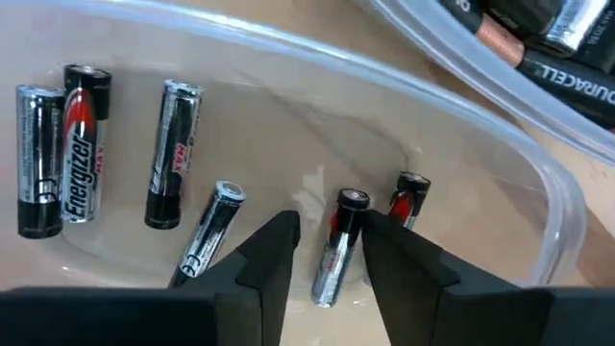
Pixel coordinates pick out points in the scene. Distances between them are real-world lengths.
Question: How far is pixel 440,97 to pixel 457,254?
Answer: Roughly 6.1 centimeters.

Question: Depth of pixel 250,196 from the viewer?
Answer: Roughly 10.0 centimeters.

Question: Find the depth of pixel 440,97.
Answer: Roughly 9.6 centimeters.

Question: How much distance lies between pixel 53,127 and pixel 39,265, point to point?
Answer: Roughly 5.0 centimeters.

Question: Is pixel 504,144 less than 5 centimeters from the camera? Yes or no?
Answer: No.

Question: Work out which of pixel 147,266 and pixel 53,127 is closer to the camera.
Answer: Pixel 53,127.

Question: How far is pixel 39,265 from where the picture was taken?
Answer: Roughly 10.1 centimeters.

Question: how far pixel 147,266 from pixel 504,144
Answer: Roughly 12.7 centimeters.

